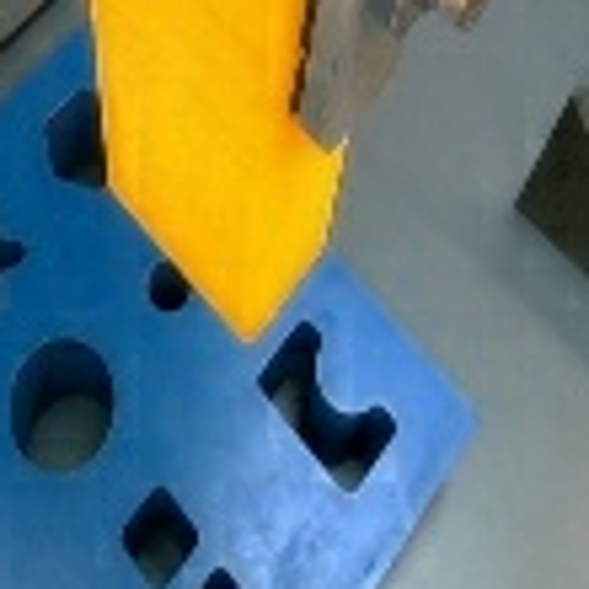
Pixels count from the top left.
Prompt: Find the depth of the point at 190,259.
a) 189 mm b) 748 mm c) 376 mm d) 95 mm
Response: a)

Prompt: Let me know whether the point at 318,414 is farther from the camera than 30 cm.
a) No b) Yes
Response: b)

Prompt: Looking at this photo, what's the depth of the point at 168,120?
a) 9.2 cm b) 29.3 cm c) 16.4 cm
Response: c)

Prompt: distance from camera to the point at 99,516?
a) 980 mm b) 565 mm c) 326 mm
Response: c)

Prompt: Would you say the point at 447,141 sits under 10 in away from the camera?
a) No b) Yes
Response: a)

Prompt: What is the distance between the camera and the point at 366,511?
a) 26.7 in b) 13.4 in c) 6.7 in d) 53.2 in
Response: b)

